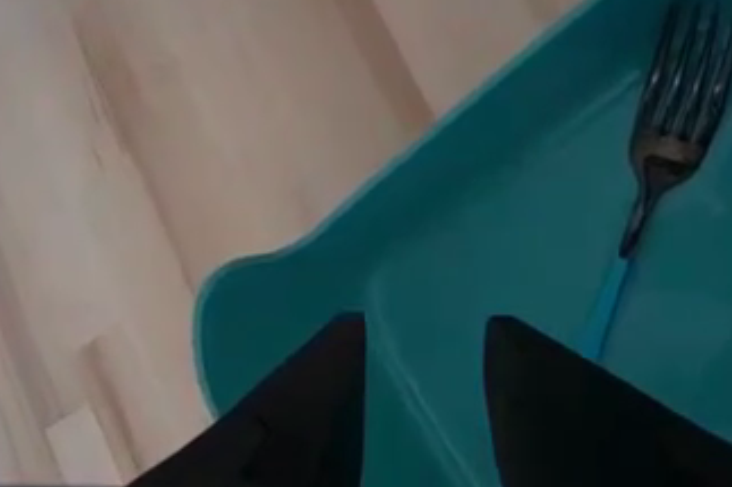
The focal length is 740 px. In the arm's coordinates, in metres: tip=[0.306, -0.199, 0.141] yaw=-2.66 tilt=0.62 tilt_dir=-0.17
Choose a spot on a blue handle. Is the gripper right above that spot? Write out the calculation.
Blue handle: at (603, 311)
Where the gripper would land: (625, 294)
Gap right in the image ≈ -0.006 m
Gap up in the image ≈ -0.006 m
Image right, in the arm's axes = (cos(yaw), sin(yaw)) = (cos(-2.66), sin(-2.66)) = (-0.886, -0.463)
Image up, in the arm's axes = (-sin(yaw), cos(yaw)) = (0.463, -0.886)
Move = gap right × image right + gap up × image up = -0.006 × (-0.886, -0.463) + (-0.006) × (0.463, -0.886) = (0.003, 0.008) m
Goal = tip + move = (0.306, -0.199) + (0.003, 0.008) = (0.309, -0.191) m
Length of the move = √(0.003² + 0.008²) = 0.009 m
Lined up (within 0.02 m)? 0.009 < 0.02, so yes
